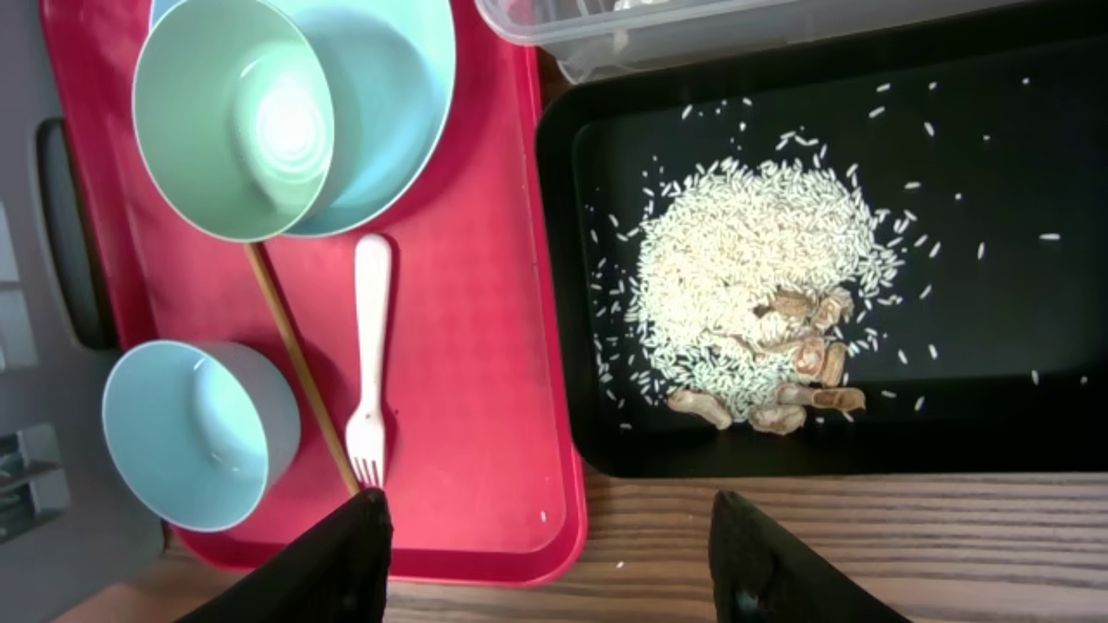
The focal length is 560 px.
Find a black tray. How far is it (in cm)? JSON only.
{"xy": [1010, 317], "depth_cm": 25.6}
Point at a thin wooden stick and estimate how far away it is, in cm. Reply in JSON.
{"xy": [298, 355], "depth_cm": 34.9}
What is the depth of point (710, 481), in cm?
30.4
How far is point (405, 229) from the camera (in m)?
0.319
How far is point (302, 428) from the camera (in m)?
0.361
